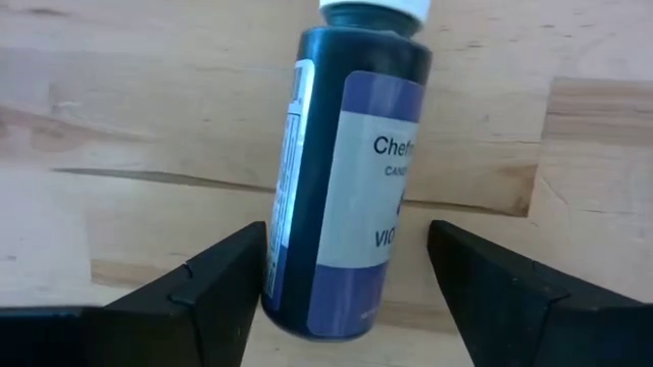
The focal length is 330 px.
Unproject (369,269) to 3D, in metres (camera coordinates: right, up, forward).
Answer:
(0.011, -0.021, 0.079)

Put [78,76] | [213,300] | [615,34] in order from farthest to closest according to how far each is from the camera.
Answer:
[78,76]
[615,34]
[213,300]

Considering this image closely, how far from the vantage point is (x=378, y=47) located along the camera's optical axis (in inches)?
2.72

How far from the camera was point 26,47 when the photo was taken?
0.118 meters

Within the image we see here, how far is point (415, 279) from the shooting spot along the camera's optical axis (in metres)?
0.110

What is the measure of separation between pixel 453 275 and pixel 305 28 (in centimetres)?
8.5

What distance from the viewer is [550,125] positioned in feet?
0.316

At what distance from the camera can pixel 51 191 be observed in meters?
0.125

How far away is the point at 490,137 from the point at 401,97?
44 millimetres

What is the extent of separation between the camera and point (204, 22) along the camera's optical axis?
107 millimetres

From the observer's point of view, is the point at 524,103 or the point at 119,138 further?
the point at 119,138

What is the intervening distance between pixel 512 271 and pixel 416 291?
0.045 meters

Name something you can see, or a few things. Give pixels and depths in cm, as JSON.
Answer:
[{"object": "violet bottle", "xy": [347, 194], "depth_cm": 7.3}]

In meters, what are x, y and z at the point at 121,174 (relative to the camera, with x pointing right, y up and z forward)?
(-0.073, 0.002, 0.120)

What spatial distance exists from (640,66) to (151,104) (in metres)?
0.148

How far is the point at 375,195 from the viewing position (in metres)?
0.073

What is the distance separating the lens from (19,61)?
0.119 meters

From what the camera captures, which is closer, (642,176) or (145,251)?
(642,176)
